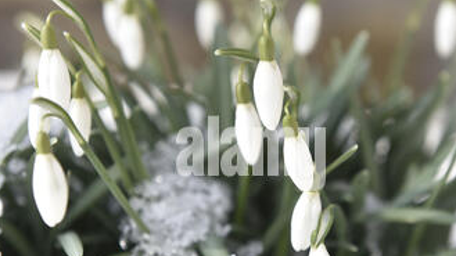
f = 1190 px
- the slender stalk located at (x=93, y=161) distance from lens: 32cm.
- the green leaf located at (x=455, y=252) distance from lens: 37cm.
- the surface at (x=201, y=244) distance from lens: 36cm.
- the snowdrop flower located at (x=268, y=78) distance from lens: 31cm.
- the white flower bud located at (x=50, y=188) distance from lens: 30cm.
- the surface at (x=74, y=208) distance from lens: 37cm.
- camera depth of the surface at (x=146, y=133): 39cm.
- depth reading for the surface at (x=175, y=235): 37cm.
